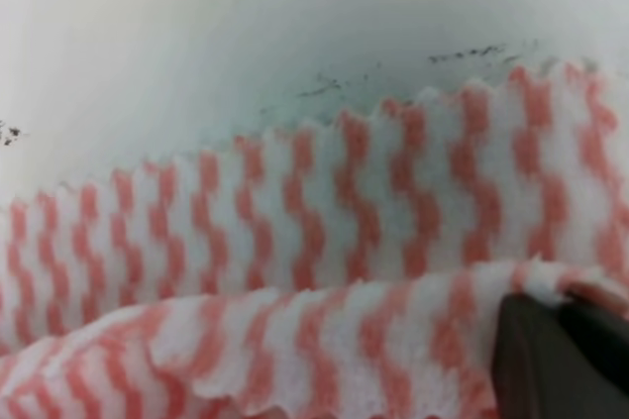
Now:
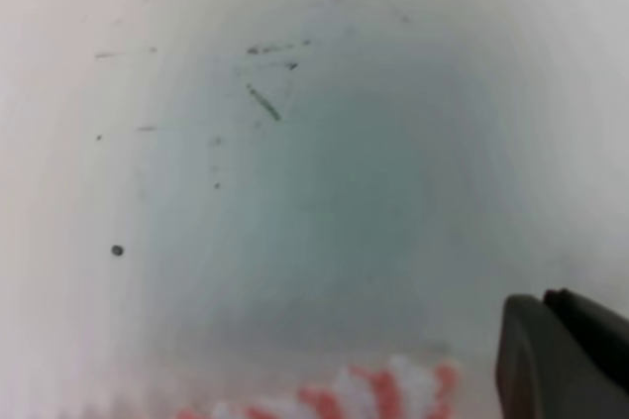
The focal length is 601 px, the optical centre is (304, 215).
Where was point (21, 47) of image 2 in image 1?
out of view
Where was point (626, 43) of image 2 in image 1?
out of view
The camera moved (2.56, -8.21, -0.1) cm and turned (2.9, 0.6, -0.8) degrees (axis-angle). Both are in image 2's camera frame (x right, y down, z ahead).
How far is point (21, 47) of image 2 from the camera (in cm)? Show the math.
Same point in image 1: out of view, so can't triangulate
Estimated depth ≈ 20.7 cm
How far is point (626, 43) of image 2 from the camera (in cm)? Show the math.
Same point in image 1: out of view, so can't triangulate
Estimated depth ≈ 13.6 cm
